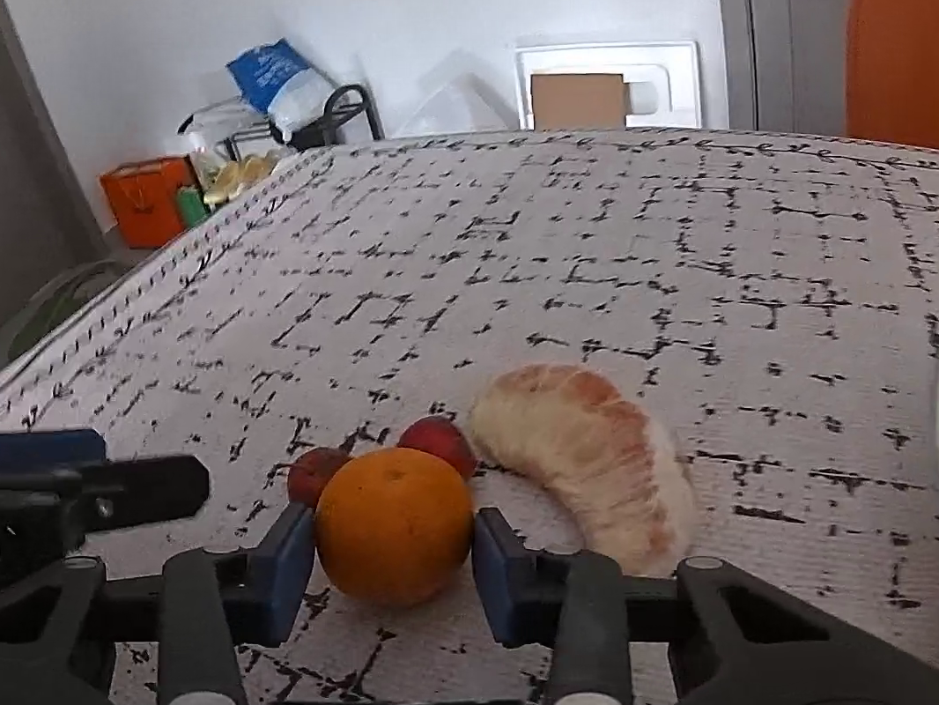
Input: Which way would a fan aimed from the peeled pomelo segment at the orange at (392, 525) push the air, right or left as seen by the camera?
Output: Left
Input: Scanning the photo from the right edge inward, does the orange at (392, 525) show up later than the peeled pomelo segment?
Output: Yes
